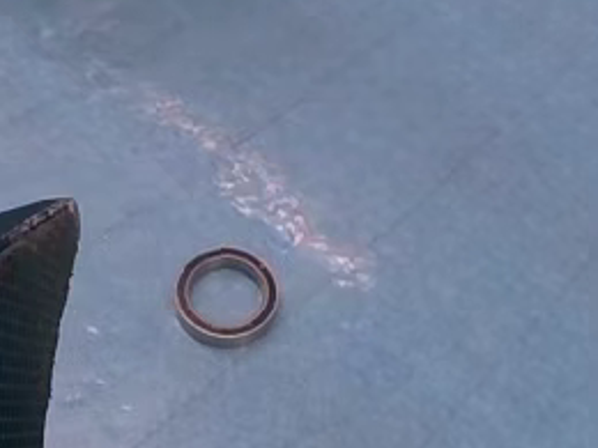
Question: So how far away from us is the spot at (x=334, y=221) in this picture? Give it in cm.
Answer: Roughly 20.7 cm.

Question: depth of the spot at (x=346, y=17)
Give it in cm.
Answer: Roughly 24.4 cm.

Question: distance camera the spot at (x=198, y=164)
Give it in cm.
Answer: Roughly 20.9 cm.

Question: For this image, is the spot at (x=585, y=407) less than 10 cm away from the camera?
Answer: No.

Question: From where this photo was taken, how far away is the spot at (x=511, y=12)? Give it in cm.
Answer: Roughly 25.5 cm.

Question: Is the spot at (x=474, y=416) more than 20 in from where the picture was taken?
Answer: No.

